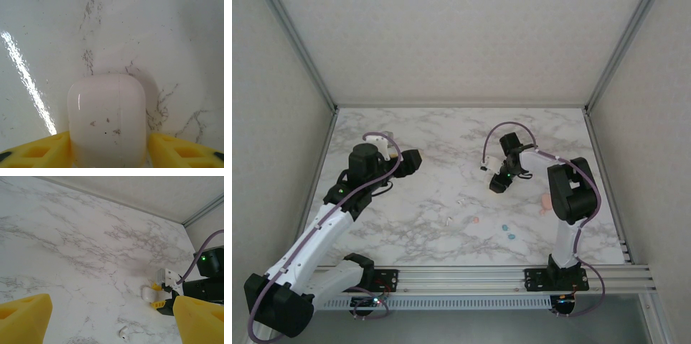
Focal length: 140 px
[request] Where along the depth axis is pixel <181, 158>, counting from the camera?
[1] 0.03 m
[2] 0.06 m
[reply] [2] 0.06 m
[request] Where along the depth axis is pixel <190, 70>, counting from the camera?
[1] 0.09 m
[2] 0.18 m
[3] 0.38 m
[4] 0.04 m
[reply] [1] 0.09 m
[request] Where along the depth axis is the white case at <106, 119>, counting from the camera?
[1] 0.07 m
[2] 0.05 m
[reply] [1] 0.07 m
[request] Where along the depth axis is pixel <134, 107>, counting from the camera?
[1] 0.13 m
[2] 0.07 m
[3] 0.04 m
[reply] [2] 0.07 m
